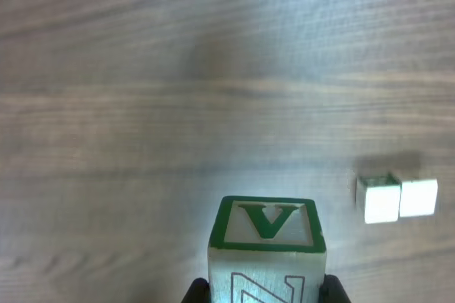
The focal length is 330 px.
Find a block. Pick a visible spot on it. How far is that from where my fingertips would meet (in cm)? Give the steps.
Where the fingertips would meet: at (256, 295), depth ≈ 9.5 cm
Block: at (266, 246), depth ≈ 7.7 cm
Ahead = object depth - fingertip depth = 7.7 - 9.5 = -1.8 cm
Right of the fingertips ≈ 0.3 cm
Down from the fingertips ≈ -1.8 cm
Straight-line distance = √(ahead² + right² + down²) = √((-1.8)² + 0.3² + (-1.8)²) = 2.6 cm
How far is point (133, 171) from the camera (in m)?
0.29
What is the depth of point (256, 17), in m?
0.24
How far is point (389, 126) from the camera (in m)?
0.28
